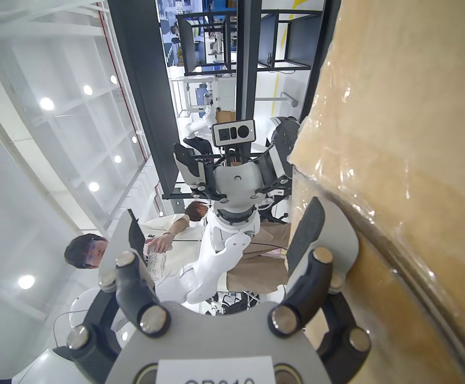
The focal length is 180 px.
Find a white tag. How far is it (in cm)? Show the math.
Pixel: (241, 370)
Edge pixels: (157, 370), (273, 370)
Size in pixels = 273 - 157 = 116 px
Real size ≈ 3.1 cm
Distance = focal length * real size / size in pixels = 180 * 3.1 / 116 = 4.8 cm
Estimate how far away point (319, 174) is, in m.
0.110
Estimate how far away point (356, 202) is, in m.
0.087
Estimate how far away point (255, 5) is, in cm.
36.8
